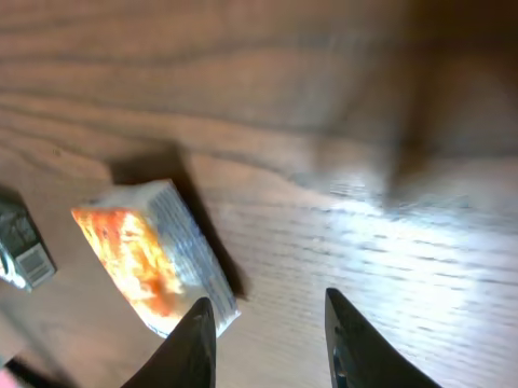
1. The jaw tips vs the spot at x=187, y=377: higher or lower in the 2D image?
higher
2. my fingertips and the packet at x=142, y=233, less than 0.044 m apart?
no
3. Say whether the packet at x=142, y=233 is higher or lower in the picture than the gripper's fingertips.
higher
